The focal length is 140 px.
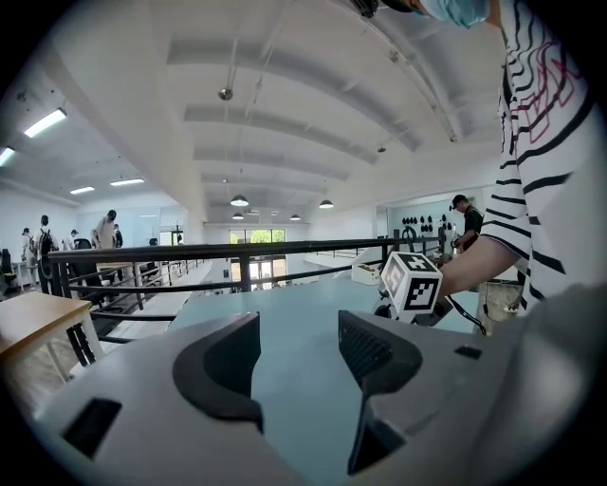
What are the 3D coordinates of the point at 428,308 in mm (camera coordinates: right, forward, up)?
(188, 165, -100)

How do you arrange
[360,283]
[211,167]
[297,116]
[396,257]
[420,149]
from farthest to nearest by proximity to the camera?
[211,167]
[420,149]
[297,116]
[360,283]
[396,257]

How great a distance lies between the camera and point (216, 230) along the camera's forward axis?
5.756 metres

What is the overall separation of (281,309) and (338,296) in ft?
0.983

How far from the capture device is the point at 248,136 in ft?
10.386

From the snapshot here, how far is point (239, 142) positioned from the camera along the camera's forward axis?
3393mm

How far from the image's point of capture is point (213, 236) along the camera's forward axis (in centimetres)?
570.2

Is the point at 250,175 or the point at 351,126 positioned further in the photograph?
the point at 250,175

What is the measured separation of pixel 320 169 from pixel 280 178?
5.225ft

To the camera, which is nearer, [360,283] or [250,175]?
[360,283]

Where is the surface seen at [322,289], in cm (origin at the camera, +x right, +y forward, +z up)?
(10.7, 78.2, -26.7)

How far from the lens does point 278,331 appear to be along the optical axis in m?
0.393

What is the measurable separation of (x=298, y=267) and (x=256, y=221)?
10.783 feet

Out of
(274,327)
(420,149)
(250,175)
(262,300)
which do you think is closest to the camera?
(274,327)

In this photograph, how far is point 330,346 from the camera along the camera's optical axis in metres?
0.323

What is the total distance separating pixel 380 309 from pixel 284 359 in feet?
0.810

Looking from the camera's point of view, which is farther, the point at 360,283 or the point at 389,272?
the point at 360,283

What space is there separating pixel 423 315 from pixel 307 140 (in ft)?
14.117

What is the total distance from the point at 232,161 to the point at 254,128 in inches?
58.66

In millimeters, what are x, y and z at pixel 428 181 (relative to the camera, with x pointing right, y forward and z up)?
(3719, 3302, 1835)

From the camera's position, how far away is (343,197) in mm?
5862

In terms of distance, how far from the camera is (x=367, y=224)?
5.414m

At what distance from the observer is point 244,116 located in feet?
8.174
